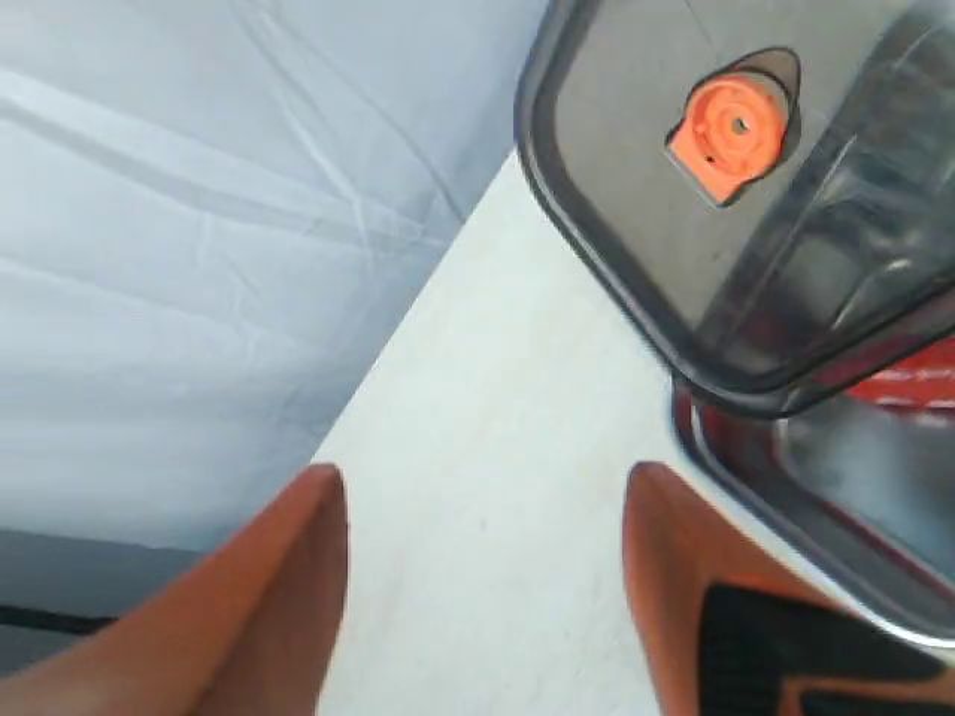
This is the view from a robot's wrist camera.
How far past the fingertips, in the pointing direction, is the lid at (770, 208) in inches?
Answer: 7.9
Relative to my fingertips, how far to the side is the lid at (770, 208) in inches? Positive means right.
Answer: 4.7
